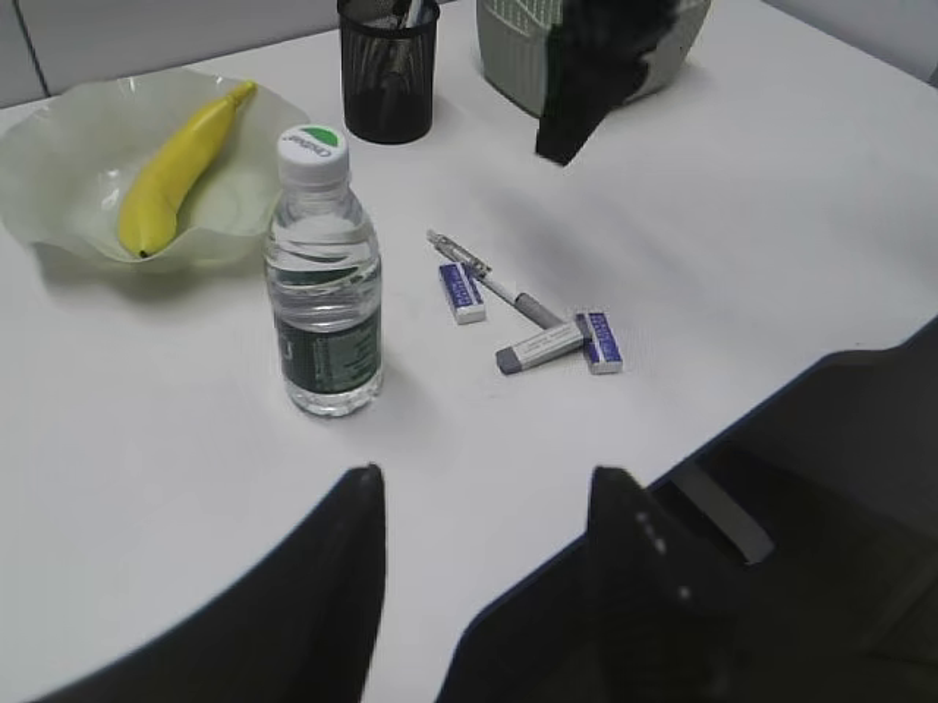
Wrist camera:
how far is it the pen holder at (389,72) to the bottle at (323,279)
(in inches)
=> 11.5 inches
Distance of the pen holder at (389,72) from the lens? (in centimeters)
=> 57.8 centimeters
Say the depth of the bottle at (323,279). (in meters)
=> 0.346 meters
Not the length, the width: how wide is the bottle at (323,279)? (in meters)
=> 0.056 meters
